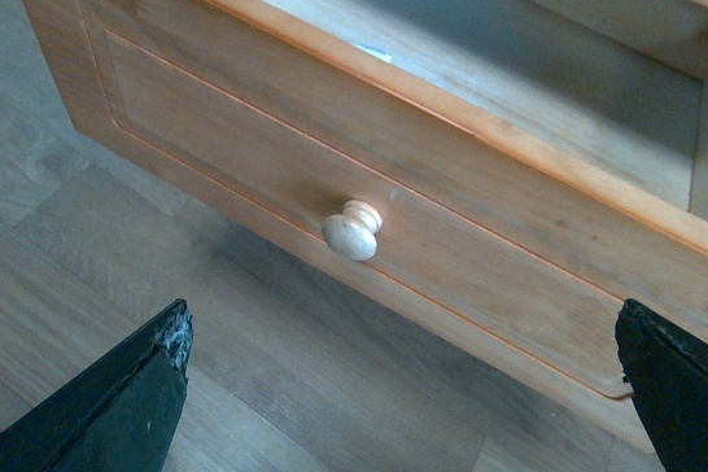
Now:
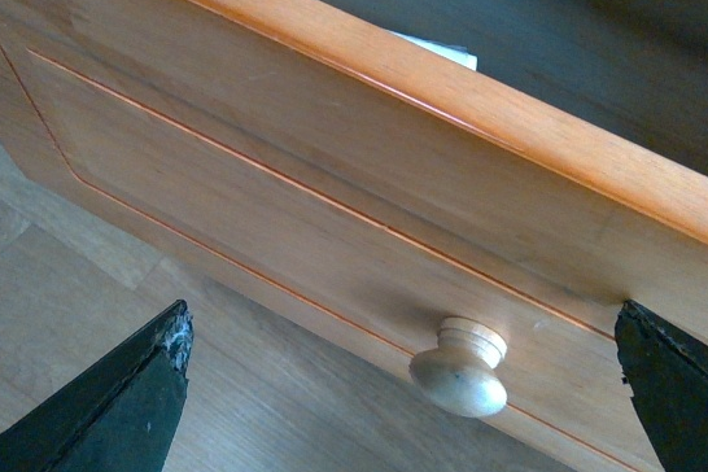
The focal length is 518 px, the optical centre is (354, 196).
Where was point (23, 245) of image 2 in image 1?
[85, 178]
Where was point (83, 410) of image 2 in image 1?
on the gripper
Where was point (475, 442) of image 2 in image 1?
[438, 345]
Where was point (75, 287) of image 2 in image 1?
[126, 211]
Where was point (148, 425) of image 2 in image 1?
on the gripper
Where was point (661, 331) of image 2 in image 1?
on the gripper
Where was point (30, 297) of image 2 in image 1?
[90, 216]
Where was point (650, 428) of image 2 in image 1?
on the gripper
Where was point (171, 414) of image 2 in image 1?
on the gripper
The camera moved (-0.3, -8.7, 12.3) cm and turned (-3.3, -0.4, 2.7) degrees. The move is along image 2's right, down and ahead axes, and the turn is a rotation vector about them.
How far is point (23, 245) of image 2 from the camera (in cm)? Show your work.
Match in image 1: (85, 178)
Lens distortion: small
With the camera's turn undone = (85, 178) rotated by (3.3, 0.4, -2.7) degrees = (88, 161)
Shift in y = 161 - 245 = -84 px
Pixels from centre = 161 - 196 = -35 px
Depth = (focal length * move down - pixels from centre * move ahead) / shift = (518 * (-8.7) - (-35) * 12.3) / (-84) = (-4506.6 - (-430.5)) / (-84) = -4076.1 / (-84) = 48.5 cm
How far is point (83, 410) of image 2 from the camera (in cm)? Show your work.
Match in image 1: it moves with the camera, so can't triangulate
Depth by eye ≈ 7.1 cm
